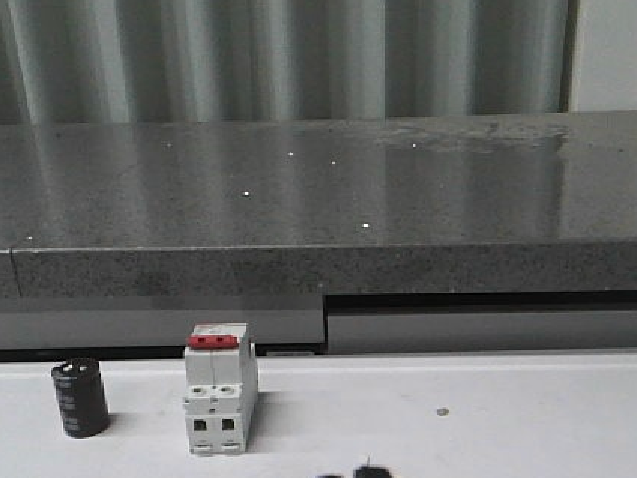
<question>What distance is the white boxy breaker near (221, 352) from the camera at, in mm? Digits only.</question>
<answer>460</answer>
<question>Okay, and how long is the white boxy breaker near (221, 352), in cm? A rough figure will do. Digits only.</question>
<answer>8</answer>
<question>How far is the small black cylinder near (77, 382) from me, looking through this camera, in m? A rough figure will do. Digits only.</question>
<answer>0.48</answer>
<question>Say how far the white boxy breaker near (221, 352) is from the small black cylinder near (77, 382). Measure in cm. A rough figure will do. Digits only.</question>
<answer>10</answer>
